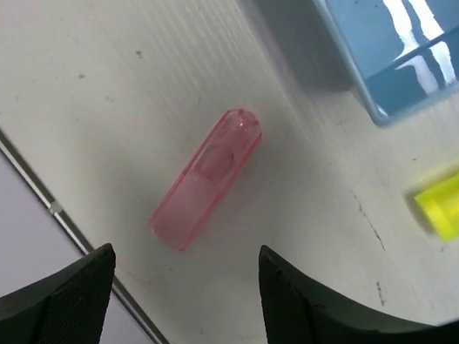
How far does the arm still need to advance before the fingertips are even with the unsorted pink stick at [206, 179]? 45 millimeters
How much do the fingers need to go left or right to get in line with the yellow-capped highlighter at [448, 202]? Right 111 millimeters
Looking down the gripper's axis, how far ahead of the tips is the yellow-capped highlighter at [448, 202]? 13 millimeters
